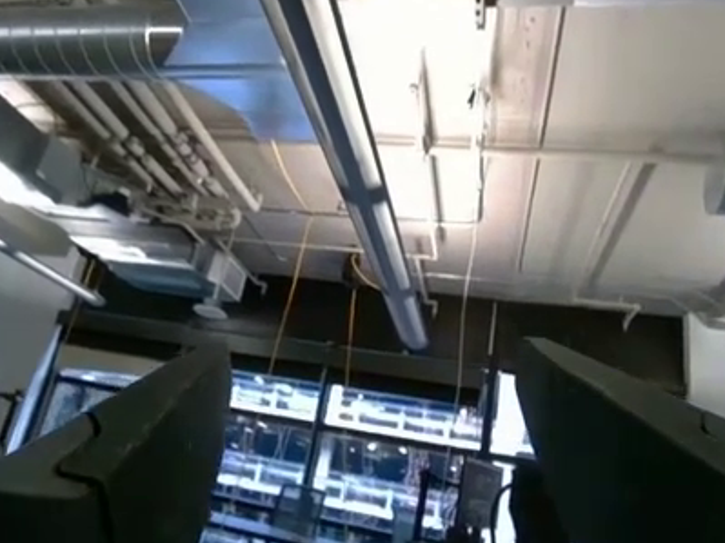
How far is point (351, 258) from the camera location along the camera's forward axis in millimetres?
4774

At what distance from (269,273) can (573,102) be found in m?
3.281

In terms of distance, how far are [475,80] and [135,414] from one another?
287.6 cm

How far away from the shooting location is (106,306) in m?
5.537

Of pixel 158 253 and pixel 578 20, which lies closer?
pixel 578 20

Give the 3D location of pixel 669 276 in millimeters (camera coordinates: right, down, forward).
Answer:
(2078, 36, 4096)

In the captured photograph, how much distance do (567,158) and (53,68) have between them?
2583mm

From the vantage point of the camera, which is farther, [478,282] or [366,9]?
[478,282]

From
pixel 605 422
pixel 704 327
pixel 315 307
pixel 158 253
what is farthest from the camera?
pixel 315 307

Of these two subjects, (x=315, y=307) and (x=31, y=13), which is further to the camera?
(x=315, y=307)

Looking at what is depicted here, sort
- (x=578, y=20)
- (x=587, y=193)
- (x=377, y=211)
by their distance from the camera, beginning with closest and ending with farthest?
1. (x=578, y=20)
2. (x=377, y=211)
3. (x=587, y=193)

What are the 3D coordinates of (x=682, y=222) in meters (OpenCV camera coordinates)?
(1.876, -0.290, 3.549)

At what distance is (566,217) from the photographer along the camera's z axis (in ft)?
12.292

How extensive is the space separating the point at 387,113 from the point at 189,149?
147.2 cm

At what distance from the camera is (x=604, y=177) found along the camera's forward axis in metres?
3.314

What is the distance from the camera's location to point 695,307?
4316mm

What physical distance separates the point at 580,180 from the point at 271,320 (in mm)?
2905

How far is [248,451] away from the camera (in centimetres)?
476.0

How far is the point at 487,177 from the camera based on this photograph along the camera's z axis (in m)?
3.505

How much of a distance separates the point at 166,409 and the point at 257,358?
515.3cm

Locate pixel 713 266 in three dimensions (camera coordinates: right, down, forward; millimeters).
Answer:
(2248, -36, 3885)

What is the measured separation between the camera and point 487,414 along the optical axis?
4.499 metres

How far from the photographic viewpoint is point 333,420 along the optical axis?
473.2cm
